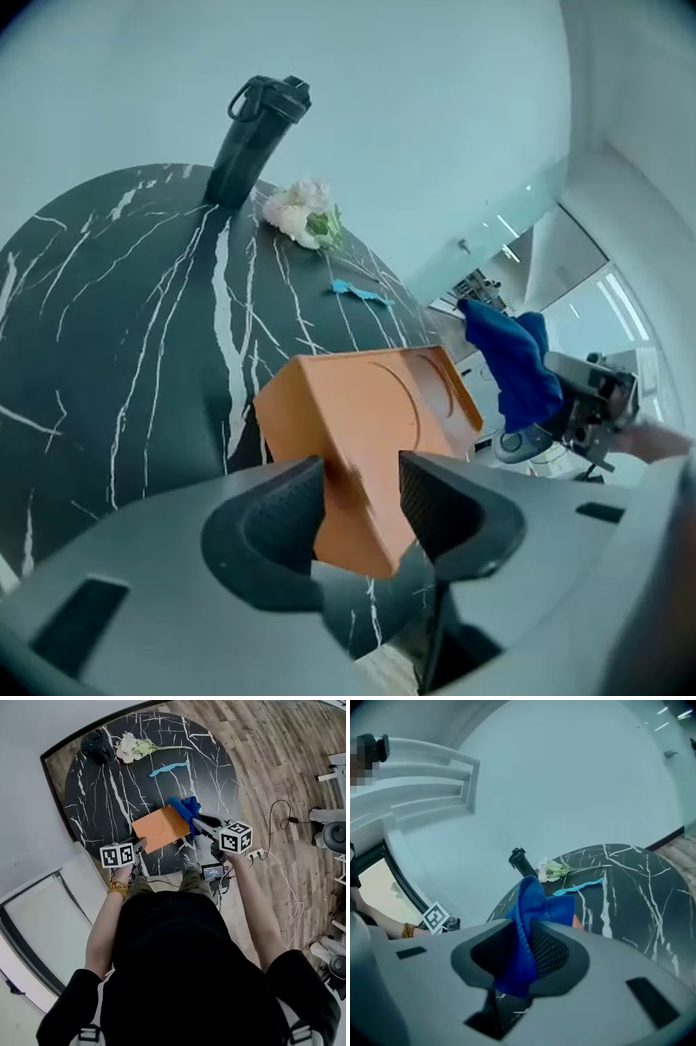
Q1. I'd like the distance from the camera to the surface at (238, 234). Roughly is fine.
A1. 0.26 m.

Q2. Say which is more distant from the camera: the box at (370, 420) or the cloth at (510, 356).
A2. The cloth.

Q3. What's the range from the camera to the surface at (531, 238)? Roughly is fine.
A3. 2.13 m.

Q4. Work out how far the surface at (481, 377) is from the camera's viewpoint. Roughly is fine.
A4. 1.74 m.

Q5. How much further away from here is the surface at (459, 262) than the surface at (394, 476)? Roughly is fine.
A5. 1.80 m.

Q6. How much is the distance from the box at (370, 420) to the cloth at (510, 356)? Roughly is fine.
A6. 0.16 m.

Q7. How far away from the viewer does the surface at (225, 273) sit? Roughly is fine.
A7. 0.22 m.

